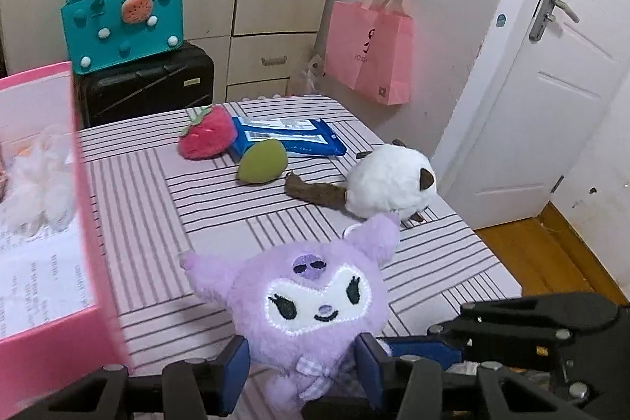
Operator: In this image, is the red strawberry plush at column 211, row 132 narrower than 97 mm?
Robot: Yes
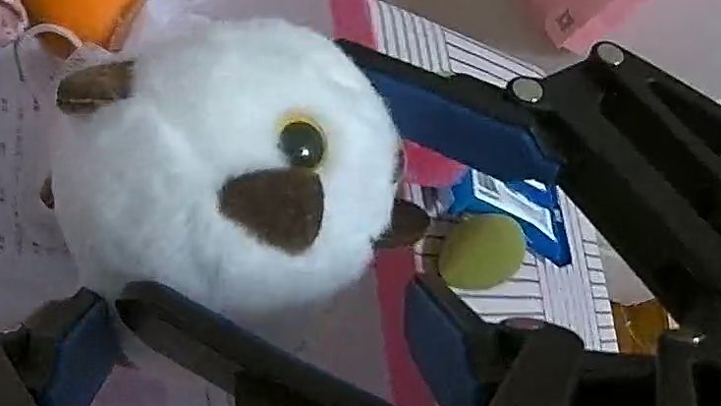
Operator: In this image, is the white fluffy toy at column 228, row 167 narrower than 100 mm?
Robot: Yes
